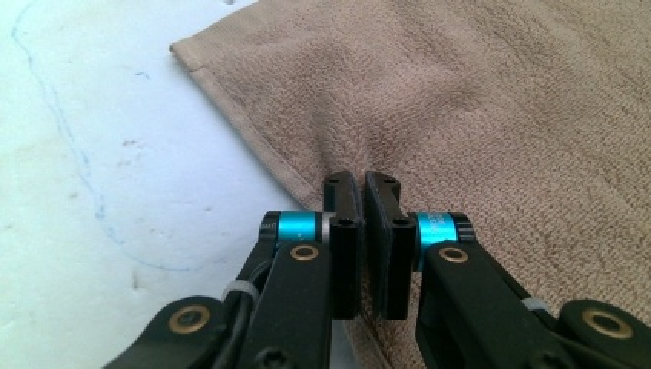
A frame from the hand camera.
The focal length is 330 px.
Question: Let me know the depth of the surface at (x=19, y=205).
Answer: 11.7cm.

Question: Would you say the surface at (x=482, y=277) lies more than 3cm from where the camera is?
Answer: Yes.

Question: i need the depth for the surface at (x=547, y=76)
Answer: 13.9cm.

